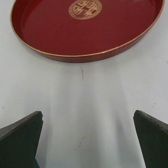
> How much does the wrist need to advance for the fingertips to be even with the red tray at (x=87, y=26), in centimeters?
~22.3 cm
